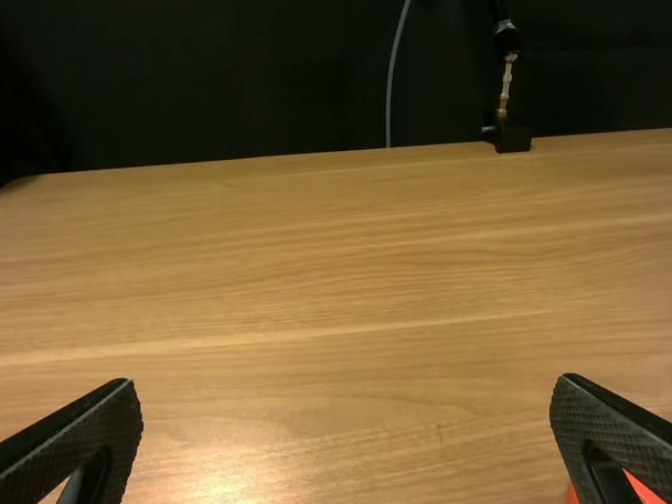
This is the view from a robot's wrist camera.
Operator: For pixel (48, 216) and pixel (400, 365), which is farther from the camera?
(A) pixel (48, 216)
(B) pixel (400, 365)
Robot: A
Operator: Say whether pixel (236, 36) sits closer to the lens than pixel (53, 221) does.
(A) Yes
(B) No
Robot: B
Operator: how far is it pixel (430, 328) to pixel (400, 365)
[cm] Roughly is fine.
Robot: 4 cm
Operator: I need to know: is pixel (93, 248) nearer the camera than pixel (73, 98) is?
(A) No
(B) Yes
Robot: B
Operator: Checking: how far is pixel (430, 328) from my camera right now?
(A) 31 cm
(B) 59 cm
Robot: A
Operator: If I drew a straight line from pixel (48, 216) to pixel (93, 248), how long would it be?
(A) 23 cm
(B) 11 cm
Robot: B
